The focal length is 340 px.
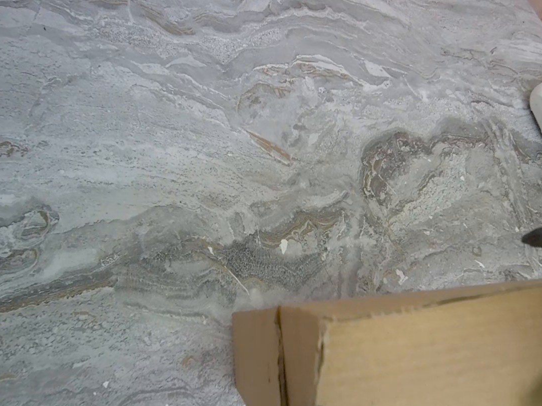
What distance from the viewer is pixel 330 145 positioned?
13.93 inches

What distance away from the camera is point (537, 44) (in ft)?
1.797

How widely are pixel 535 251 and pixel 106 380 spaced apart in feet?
1.459

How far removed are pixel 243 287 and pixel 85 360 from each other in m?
0.115

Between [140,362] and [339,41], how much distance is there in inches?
15.14

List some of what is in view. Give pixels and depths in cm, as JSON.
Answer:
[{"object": "paper box", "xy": [436, 369], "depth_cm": 11.7}]

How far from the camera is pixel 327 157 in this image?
0.346 meters

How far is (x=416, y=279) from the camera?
311mm

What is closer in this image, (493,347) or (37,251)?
(493,347)

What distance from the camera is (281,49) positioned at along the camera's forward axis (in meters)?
0.394

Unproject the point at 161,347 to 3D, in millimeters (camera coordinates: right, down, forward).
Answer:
(-77, 98, 243)

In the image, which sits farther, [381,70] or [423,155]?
[381,70]

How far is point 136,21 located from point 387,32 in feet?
0.996

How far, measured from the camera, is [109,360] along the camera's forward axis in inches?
9.23

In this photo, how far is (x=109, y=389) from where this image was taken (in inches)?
8.94

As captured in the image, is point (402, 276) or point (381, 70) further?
point (381, 70)

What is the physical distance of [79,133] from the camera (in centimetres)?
30.0

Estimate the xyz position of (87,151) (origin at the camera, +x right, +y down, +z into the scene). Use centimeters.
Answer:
(-14.5, -3.7, 29.5)
